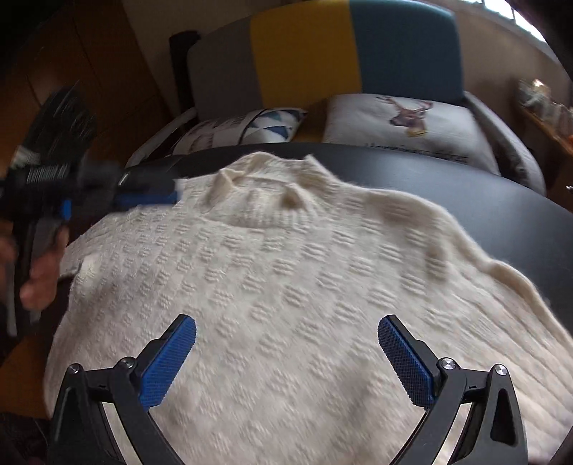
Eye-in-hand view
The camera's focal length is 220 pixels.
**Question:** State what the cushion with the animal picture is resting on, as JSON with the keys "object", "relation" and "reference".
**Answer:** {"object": "cushion with an animal picture", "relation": "on", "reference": "seat"}

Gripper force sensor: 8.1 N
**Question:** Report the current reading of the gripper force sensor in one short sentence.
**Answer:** The gripper force sensor reads 8.1 N.

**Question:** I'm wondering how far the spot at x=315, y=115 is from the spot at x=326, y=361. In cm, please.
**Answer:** 78.9 cm.

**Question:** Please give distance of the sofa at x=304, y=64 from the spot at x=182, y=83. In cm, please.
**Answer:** 65.2 cm.

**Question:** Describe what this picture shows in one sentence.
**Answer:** A cream textured cloth lies bunched up over a dark table, with gripper fingers in front, a blurry black device held by a hand at the left, and a seat with cushions behind.

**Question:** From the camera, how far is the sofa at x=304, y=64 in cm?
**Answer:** 55.1 cm.

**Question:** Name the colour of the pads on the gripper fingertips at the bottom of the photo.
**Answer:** Blue

